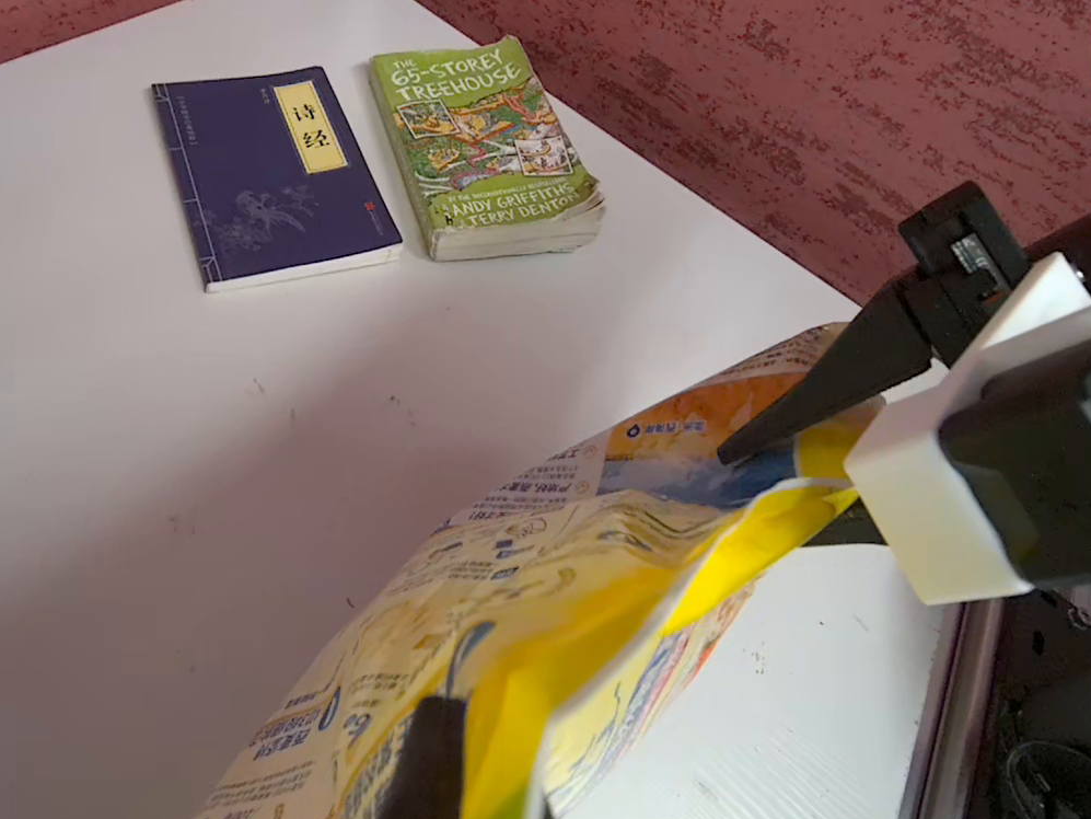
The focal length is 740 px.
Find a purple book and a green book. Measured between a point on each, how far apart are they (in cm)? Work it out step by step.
Purple book: at (278, 189), depth ≈ 50.9 cm
Green book: at (505, 194), depth ≈ 53.0 cm
Gap across the image ≈ 15.7 cm
Depth gap = 53.0 - 50.9 = 2.1 cm
Total distance = √(gap across the image² + depth gap²) = √(15.7² + 2.1²) = 15.8 cm
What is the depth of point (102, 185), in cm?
48.6
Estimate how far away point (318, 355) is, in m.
0.45
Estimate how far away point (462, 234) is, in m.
0.51
